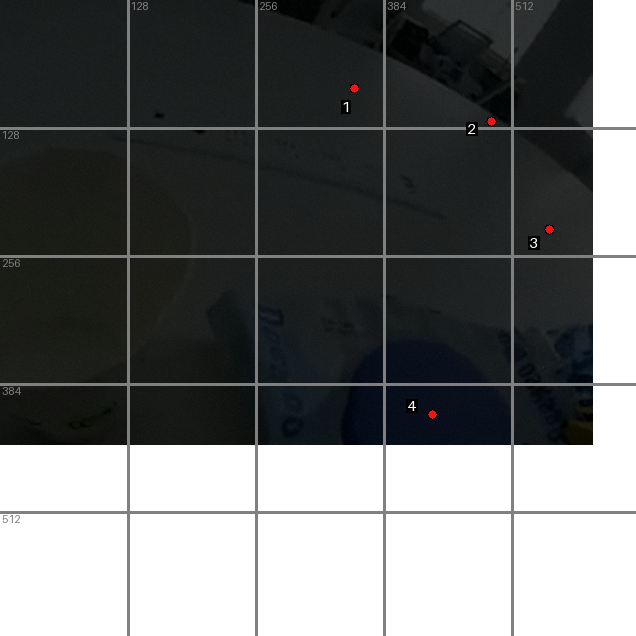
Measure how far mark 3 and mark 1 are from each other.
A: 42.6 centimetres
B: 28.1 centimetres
B: 28.1 centimetres
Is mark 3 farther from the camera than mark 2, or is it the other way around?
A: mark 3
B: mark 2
B: mark 2
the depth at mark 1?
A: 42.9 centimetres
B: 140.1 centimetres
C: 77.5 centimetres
A: 42.9 centimetres
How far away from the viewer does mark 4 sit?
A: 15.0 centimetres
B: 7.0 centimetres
A: 15.0 centimetres
